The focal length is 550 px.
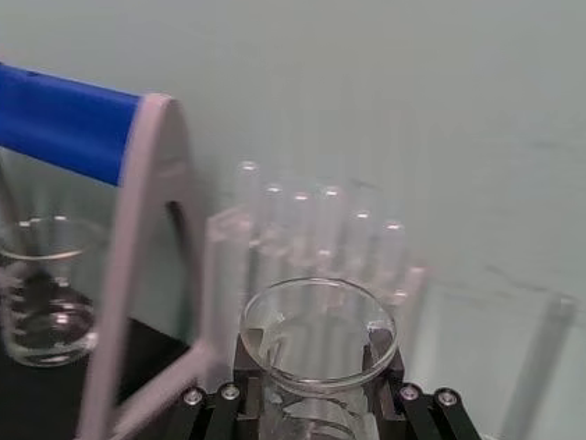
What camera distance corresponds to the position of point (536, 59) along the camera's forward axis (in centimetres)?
32.9

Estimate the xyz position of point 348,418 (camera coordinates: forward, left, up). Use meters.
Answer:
(0.149, -0.015, -0.052)

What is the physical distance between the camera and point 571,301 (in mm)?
364

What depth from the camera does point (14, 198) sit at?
2.222ft

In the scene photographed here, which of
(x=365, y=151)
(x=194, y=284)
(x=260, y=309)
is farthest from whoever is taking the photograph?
(x=194, y=284)

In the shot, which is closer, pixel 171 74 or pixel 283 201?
pixel 283 201

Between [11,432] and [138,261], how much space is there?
0.184 m

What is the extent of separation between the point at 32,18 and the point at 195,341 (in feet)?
1.243

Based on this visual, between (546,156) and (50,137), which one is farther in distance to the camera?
(50,137)

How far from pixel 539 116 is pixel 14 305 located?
45.8cm

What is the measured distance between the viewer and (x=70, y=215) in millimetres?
633

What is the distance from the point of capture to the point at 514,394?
40.7 cm

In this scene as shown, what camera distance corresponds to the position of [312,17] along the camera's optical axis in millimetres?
398

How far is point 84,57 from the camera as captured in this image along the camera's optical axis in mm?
539

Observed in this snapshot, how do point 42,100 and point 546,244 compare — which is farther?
point 42,100

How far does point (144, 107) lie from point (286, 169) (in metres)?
0.126

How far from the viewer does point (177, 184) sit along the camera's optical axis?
1.370 feet

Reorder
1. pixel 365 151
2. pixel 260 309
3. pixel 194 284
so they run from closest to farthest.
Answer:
pixel 260 309 < pixel 365 151 < pixel 194 284

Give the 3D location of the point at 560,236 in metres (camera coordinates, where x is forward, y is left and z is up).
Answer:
(0.354, -0.172, -0.010)

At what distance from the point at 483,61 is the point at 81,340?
43.4 cm

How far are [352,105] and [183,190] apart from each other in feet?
0.477

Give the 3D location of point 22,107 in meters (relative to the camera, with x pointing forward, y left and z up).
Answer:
(0.451, 0.227, 0.094)

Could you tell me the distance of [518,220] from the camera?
1.200 feet
